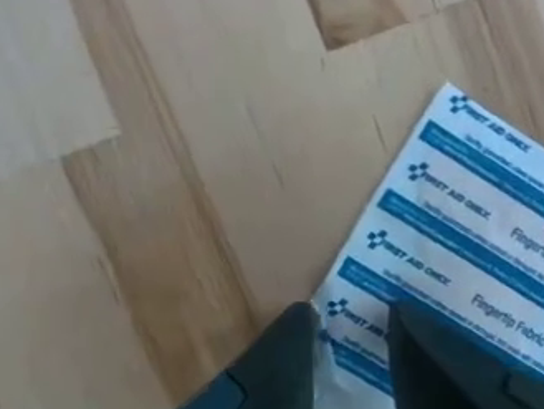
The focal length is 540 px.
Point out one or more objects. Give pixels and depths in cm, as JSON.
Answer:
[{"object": "blue-striped white bandage packet", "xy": [513, 259], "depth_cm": 10.5}]

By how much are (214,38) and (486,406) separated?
80 mm

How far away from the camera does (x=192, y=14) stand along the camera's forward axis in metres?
0.106

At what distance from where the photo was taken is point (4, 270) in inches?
4.20

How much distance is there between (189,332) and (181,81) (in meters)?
0.048

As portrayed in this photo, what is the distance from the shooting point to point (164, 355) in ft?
0.349

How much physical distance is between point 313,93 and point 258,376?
2.25 inches

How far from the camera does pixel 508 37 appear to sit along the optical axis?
0.105m

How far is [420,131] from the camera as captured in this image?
10.6cm

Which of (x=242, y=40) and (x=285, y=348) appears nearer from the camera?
(x=285, y=348)

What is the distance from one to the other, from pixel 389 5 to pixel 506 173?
40mm

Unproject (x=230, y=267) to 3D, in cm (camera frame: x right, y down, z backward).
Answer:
(-0.8, 1.2, -10.6)

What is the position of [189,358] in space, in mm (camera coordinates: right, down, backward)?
(-16, 30, -106)

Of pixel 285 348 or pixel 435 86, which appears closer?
pixel 285 348

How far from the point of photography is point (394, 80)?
4.16 inches

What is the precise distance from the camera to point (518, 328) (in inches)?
4.15

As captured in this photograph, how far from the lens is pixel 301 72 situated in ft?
0.347

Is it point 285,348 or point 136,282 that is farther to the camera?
point 136,282
